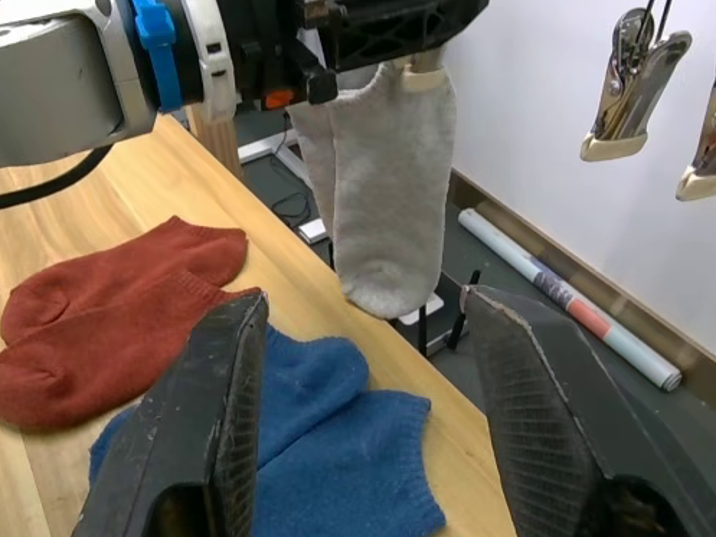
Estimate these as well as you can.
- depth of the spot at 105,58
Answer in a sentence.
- The distance from the camera to the spot at 105,58 is 180mm.
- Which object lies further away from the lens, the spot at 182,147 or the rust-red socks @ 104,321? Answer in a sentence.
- In terms of distance to the camera, between the spot at 182,147 and the rust-red socks @ 104,321 the larger belongs to the spot at 182,147.
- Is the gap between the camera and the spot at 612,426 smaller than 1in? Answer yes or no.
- No.
